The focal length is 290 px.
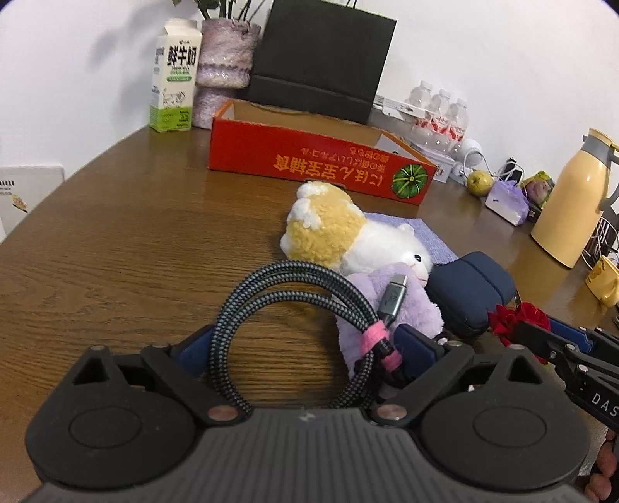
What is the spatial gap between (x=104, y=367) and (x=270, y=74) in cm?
56.7

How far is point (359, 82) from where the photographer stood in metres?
0.497

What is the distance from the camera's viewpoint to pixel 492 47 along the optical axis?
20.28 inches

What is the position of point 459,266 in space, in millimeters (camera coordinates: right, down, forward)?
(140, 8, 241)

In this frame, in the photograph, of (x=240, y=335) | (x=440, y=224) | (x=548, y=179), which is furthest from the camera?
(x=548, y=179)

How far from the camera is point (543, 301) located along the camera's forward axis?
291 millimetres

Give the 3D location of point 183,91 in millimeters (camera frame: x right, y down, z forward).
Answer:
(-236, -313, 441)

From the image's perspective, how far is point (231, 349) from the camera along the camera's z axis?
0.509 feet

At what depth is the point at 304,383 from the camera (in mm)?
149

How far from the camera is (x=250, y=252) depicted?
0.761 feet

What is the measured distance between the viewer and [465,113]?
2.038 feet

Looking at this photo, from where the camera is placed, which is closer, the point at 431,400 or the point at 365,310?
the point at 431,400

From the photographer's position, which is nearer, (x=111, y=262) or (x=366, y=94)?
(x=111, y=262)

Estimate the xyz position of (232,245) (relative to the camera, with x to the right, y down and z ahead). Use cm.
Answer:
(-6.3, -1.1, 23.4)

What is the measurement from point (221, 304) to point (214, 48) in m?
0.497

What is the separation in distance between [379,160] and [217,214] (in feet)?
0.751

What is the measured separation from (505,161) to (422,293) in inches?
34.60

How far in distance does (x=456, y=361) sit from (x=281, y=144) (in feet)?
1.054

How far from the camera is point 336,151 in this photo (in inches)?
13.94

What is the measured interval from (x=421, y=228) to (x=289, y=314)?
228 millimetres

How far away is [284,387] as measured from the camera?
0.472ft

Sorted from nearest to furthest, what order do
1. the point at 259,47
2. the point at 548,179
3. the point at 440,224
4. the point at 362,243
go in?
1. the point at 362,243
2. the point at 440,224
3. the point at 259,47
4. the point at 548,179

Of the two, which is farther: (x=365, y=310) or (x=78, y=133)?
(x=78, y=133)
